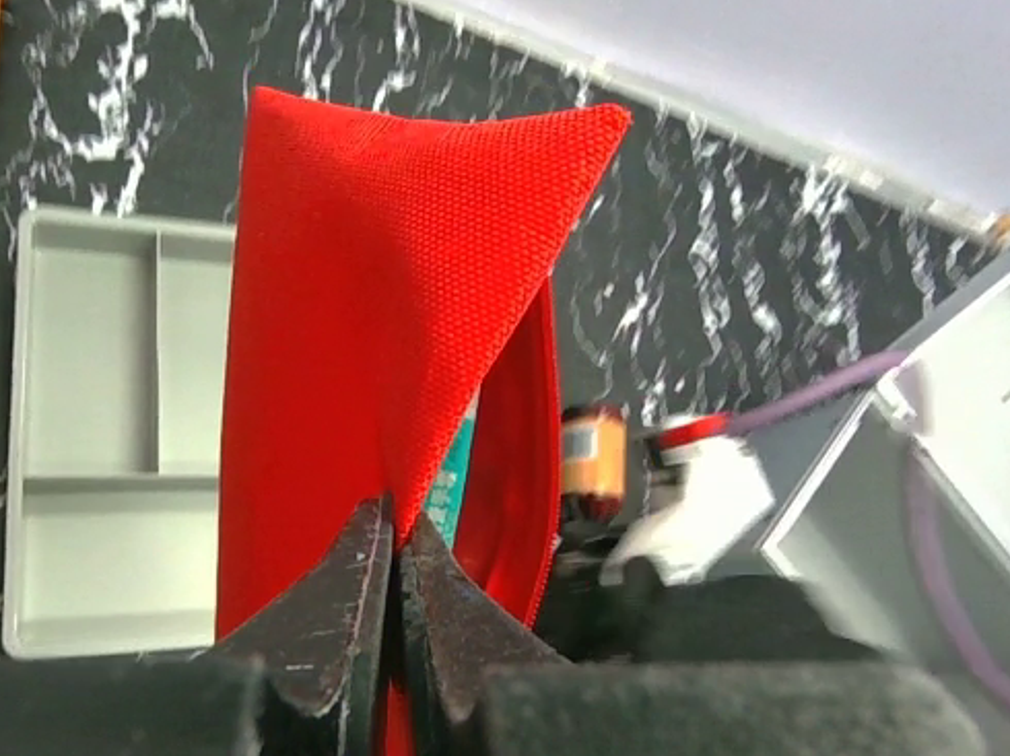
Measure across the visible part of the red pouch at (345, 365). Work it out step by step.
Actual size: about 6.9 cm
Endpoints: (229, 358), (556, 379)
Size in the image = sqrt((556 - 229)^2 + (379 - 358)^2) = 328 px
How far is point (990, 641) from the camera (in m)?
0.573
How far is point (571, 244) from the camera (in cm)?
61.2
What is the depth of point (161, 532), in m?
0.443
